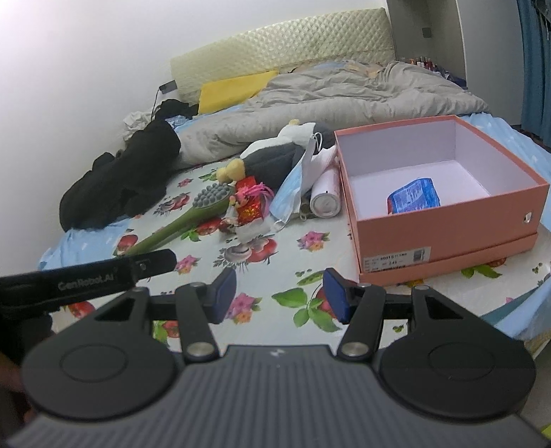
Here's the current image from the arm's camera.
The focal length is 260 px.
Estimate the camera's range to the red-and-pink trinket at [251, 202]. Round it. 55cm
Estimate the camera's range to the open salmon box at [448, 236]. Round it. 28cm
Estimate the camera's range to the blue face mask at [289, 193]. Round it. 54cm
Estimate the camera's range to the grey-and-white plush penguin at [274, 158]. Round it. 56cm
Estimate the camera's range to the surface at [398, 164]. Round it. 57cm
Estimate the camera's range to the white roll at [326, 198]. Round it. 49cm
Which has the larger distance to the camera, the green long-handled brush at [189, 218] or the blue packet at [415, 200]? the green long-handled brush
